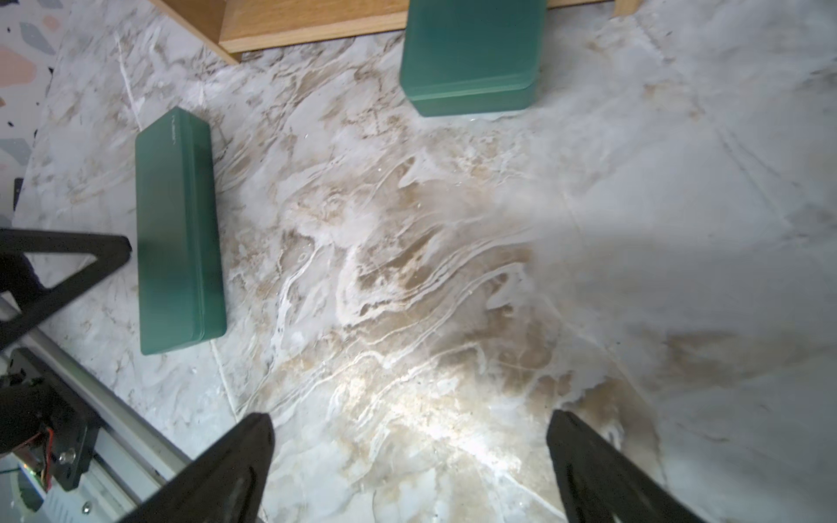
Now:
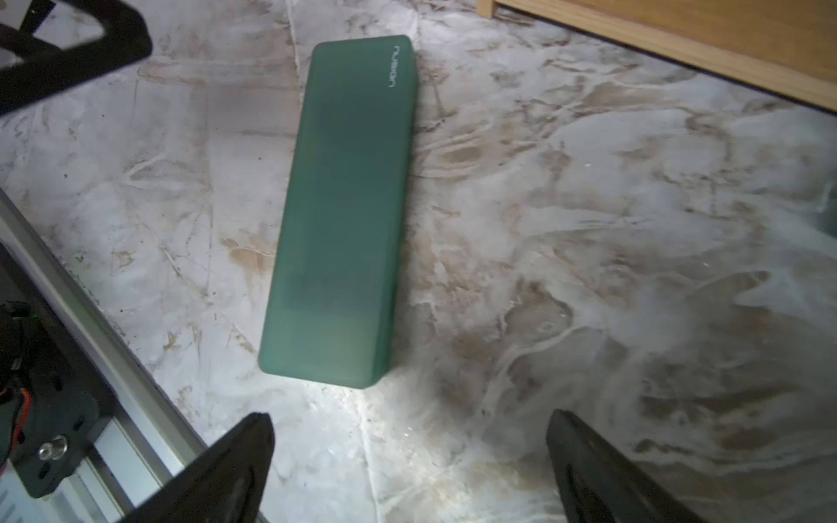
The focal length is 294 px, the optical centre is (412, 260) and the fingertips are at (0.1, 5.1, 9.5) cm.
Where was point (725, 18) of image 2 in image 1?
[338, 0]
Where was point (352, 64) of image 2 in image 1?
[154, 140]
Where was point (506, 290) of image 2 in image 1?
[277, 244]
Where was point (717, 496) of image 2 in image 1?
[408, 323]
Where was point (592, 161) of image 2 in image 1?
[308, 131]
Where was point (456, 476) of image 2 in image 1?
[272, 378]
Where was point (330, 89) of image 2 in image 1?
[146, 162]
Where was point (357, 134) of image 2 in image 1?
[164, 183]
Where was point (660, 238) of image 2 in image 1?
[352, 164]
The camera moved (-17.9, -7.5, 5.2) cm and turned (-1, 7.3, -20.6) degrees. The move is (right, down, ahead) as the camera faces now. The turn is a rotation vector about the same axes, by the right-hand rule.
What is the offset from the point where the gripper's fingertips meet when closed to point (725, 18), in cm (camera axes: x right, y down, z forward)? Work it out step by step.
Match in image 1: (338, 0)
Lens distortion: small
Without the rotation = (338, 0) rotated by (1, -7.3, 20.6) degrees = (399, -31)
Shift in x = 399 - 725 = -326 px
Pixels from centre = 399 - 412 = -13 px
Depth = (focal length * move right - pixels from centre * move ahead) / shift = (294 * (-17.9) - (-13) * 5.2) / (-326) = (-5262.6 - (-67.6)) / (-326) = -5195 / (-326) = 15.9 cm
Right of the camera ~ 17.0 cm
Down from the camera ~ -12.3 cm
Offset = (right, down, depth) - fingertips = (17.0, -12.3, 15.9) - (0.1, 5.1, 9.5) = (16.9, -17.4, 6.4) cm
Between the fingers? no
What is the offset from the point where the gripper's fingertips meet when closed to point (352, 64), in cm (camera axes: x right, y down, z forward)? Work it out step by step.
Match in image 1: (154, 140)
Lens distortion: small
Without the rotation = (154, 140) rotated by (1, -7.3, 20.6) degrees = (148, 17)
Shift in x = 148 - 352 = -204 px
Pixels from centre = 148 - 412 = -264 px
Depth = (focal length * move right - pixels from centre * move ahead) / shift = (294 * (-17.9) - (-264) * 5.2) / (-204) = (-5262.6 - (-1372.8)) / (-204) = -3889.8 / (-204) = 19.1 cm
Right of the camera ~ -3.9 cm
Down from the camera ~ -11.9 cm
Offset = (right, down, depth) - fingertips = (-3.9, -11.9, 19.1) - (0.1, 5.1, 9.5) = (-4.0, -17.0, 9.6) cm
Between the fingers? no
